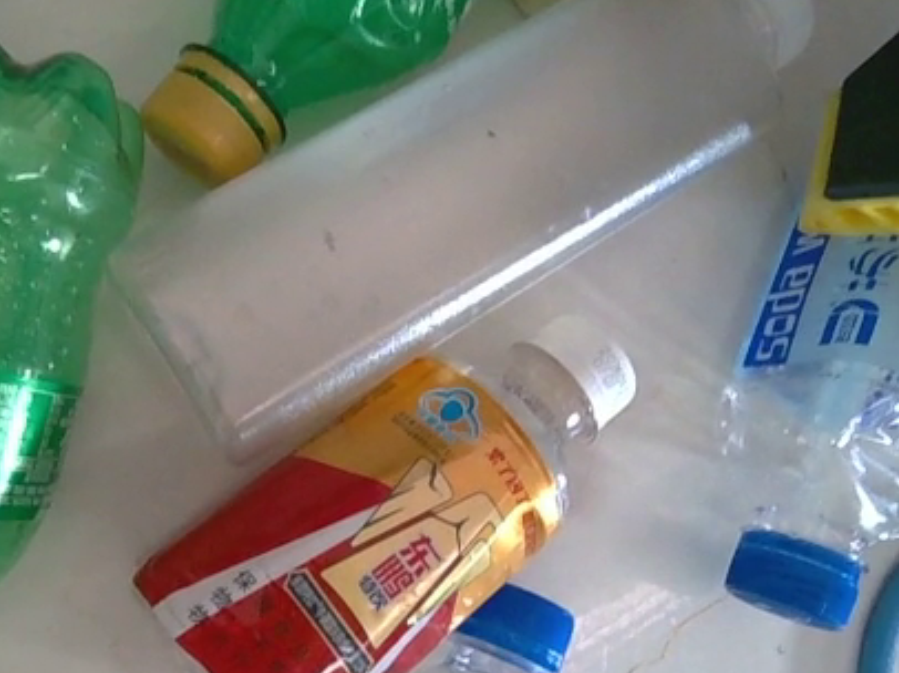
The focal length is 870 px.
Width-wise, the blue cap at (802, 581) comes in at 21 mm.
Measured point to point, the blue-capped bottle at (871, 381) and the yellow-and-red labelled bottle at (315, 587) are 154 mm apart.
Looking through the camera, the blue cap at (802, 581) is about 228 mm away.
